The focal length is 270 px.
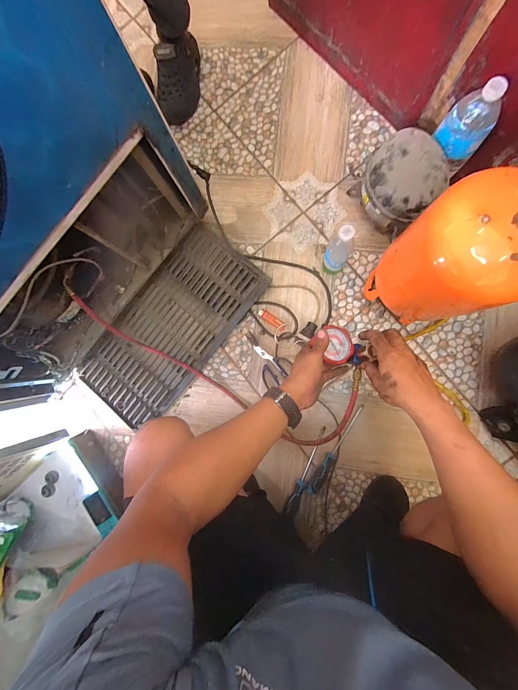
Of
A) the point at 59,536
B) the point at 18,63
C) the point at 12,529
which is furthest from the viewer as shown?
the point at 59,536

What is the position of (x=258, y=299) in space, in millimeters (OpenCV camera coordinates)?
(-2, -121, 714)

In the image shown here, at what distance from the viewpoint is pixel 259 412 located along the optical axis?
386 mm

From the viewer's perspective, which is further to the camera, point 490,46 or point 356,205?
point 356,205

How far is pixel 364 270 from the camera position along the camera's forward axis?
2.263ft

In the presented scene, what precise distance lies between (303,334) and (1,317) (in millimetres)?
576

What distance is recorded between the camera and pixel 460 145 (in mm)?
522

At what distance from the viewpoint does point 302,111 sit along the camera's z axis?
0.726 m

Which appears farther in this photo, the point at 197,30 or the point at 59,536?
the point at 197,30

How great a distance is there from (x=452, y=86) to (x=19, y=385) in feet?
3.554

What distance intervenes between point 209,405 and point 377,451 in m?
0.448

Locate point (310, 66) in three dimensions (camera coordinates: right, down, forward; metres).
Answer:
(0.141, -0.762, 0.728)

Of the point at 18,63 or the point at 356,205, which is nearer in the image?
the point at 18,63

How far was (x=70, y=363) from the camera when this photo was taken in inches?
25.75

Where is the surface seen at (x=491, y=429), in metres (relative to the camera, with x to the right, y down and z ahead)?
(0.552, 0.200, 0.633)

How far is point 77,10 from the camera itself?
26.8 centimetres

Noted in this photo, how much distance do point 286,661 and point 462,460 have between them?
0.872 feet

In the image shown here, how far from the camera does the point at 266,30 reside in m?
0.746

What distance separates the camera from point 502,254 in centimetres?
33.1

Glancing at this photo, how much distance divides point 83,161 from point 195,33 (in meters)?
0.763

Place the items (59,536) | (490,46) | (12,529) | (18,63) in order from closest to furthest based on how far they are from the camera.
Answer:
(18,63), (490,46), (12,529), (59,536)

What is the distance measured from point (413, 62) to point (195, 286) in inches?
26.61

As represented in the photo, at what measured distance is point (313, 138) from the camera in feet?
2.366
